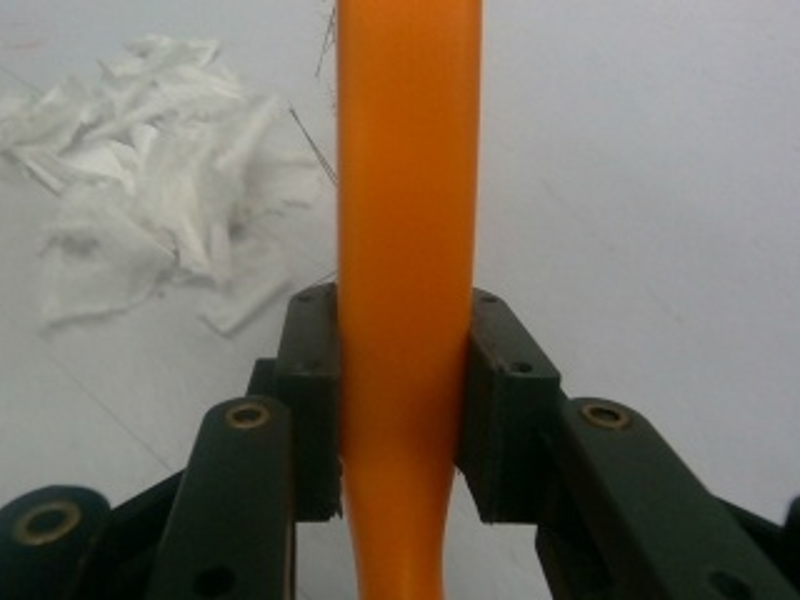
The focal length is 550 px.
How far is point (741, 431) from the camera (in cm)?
17.1
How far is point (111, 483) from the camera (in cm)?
18.1
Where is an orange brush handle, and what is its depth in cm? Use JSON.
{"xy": [408, 41], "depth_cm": 7.9}
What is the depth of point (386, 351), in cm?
8.7
